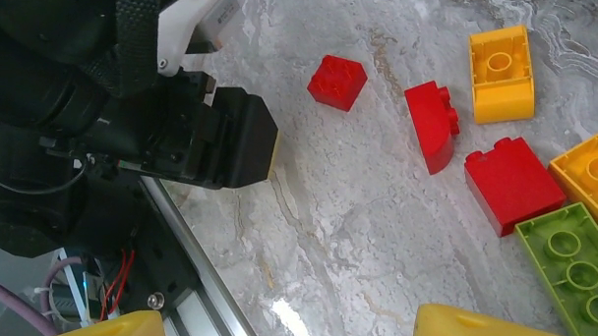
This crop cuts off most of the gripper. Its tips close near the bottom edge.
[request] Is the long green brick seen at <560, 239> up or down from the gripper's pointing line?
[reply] down
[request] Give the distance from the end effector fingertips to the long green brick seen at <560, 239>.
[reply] roughly 165 mm
